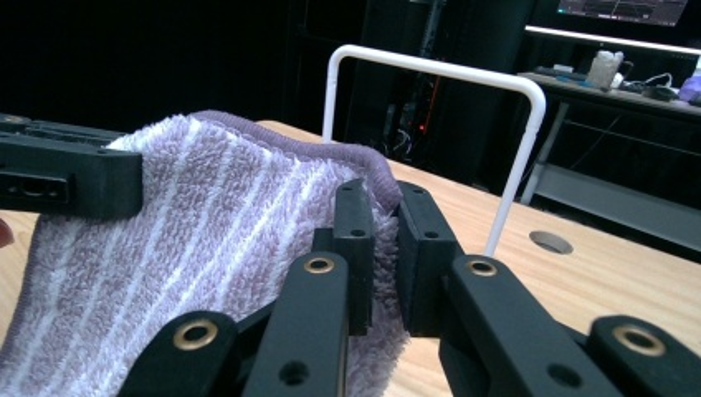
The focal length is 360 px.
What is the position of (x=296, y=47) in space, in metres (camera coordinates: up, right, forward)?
(0.625, -0.220, 1.484)

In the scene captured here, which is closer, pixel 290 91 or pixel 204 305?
pixel 204 305

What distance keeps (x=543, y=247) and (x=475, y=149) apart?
1.29m

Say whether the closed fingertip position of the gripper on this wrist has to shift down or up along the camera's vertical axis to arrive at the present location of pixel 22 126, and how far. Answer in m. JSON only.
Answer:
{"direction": "up", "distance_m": 0.033}

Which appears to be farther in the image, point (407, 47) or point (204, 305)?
point (407, 47)

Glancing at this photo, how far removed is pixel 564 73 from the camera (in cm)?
131.8

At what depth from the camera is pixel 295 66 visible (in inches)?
59.94

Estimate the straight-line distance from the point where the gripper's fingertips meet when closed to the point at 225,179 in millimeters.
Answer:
56

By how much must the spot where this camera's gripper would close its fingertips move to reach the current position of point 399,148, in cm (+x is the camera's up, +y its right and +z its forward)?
(28.7, 26.8, 190.8)

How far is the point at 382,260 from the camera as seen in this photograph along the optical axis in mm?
95

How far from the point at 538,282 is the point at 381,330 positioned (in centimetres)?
33.2

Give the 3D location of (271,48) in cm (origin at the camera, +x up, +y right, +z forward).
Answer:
(62.4, -32.5, 149.7)

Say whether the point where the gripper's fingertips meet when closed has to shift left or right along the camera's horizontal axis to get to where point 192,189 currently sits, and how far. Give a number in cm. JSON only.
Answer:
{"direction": "left", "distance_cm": 6.4}

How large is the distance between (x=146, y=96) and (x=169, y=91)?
3.22 inches

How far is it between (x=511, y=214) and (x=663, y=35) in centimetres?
128.5

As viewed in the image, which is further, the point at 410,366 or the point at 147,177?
the point at 410,366

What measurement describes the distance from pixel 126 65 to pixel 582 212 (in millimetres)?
1983

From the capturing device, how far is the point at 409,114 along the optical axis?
2077mm

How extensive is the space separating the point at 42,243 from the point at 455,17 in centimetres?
211.7

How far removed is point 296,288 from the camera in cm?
6.0

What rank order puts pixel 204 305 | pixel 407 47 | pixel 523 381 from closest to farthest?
pixel 523 381 → pixel 204 305 → pixel 407 47

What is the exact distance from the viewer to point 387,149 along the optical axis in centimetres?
196.0

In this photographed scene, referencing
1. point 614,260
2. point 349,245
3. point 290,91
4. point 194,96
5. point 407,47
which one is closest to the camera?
point 349,245

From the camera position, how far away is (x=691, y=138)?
1.51m

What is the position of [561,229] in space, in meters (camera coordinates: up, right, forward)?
(-0.041, 0.280, 0.474)

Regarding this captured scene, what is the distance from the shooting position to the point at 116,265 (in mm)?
123

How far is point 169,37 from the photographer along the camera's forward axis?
3.937 feet
